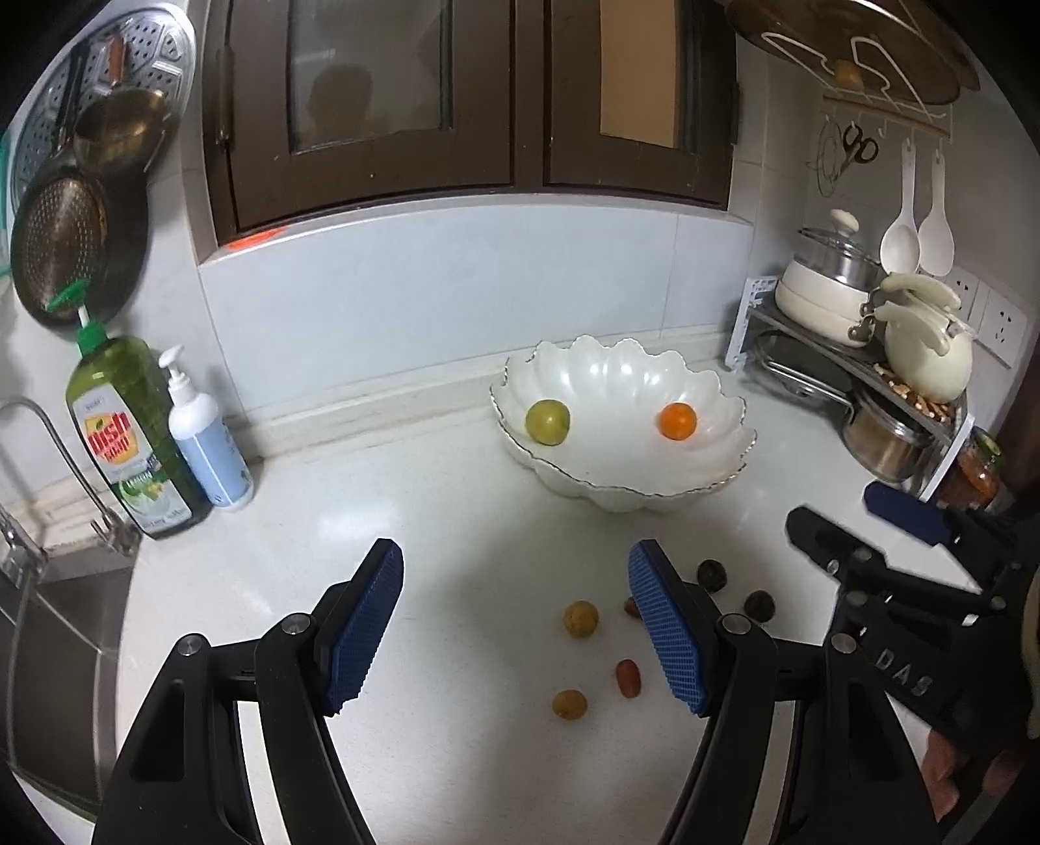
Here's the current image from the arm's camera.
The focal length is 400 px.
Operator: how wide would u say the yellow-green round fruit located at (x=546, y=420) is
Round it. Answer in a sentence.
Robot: Measured across, the yellow-green round fruit located at (x=546, y=420) comes to 5 centimeters.
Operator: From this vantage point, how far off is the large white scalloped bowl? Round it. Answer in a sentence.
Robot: Relative to the camera, the large white scalloped bowl sits at a depth of 42 centimeters.
